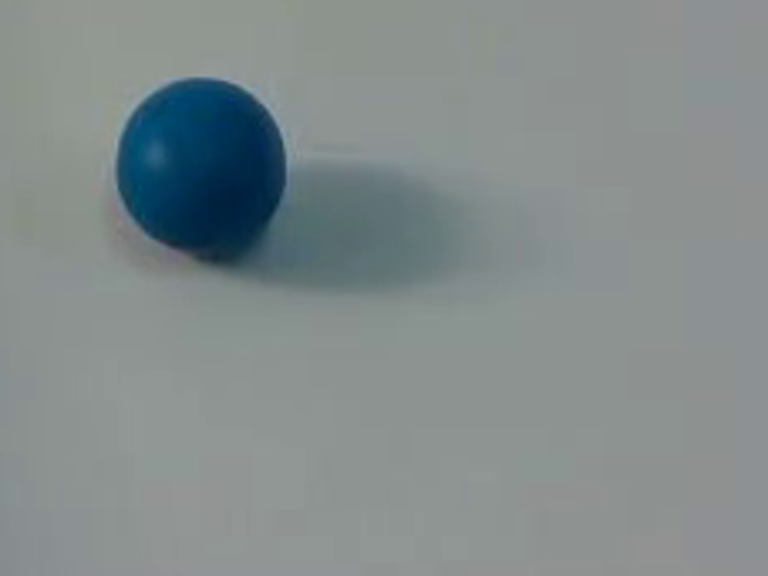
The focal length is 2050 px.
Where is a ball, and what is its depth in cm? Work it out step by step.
Position in the image: (200, 160)
Edges: (119, 135), (280, 196)
Span in the image = sqrt((280 - 119)^2 + (196 - 135)^2) = 172 px
Physical span ≈ 4.2 cm
Depth = focal length * physical span / span in the image = 2050 * 4.2 / 172 = 50.1 cm
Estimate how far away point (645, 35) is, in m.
0.569
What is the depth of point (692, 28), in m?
0.570
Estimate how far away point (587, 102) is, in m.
0.552
